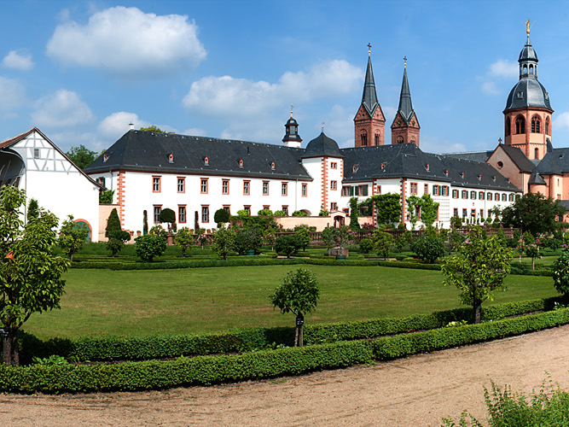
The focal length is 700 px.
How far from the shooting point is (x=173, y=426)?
9684mm

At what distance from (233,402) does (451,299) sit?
13.3 meters

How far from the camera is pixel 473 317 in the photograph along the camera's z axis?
698 inches

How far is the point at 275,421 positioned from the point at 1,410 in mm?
4022

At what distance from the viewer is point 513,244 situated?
51707mm

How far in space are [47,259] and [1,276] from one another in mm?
797

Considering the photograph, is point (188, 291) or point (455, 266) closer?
point (455, 266)

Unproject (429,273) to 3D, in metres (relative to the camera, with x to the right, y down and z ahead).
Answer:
(6.71, 2.77, 32.30)

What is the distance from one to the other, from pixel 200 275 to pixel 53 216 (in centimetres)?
1753

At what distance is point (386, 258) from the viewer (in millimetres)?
39666

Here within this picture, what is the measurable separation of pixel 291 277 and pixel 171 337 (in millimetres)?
2766

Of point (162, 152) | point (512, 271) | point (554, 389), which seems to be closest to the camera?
point (554, 389)

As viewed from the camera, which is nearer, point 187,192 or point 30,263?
point 30,263

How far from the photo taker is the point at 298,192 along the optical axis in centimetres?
6555

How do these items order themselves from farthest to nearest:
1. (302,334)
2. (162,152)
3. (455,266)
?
(162,152) → (455,266) → (302,334)

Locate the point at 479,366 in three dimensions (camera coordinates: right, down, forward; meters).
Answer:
(3.70, 2.91, 13.28)

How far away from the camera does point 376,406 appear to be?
34.9ft

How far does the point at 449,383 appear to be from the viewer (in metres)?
12.0

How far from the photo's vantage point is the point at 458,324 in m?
16.5

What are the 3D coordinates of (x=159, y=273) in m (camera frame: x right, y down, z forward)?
(-5.57, 2.69, 31.60)

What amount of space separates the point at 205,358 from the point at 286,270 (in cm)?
2072

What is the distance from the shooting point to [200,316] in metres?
18.3

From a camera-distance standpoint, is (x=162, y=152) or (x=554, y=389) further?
(x=162, y=152)
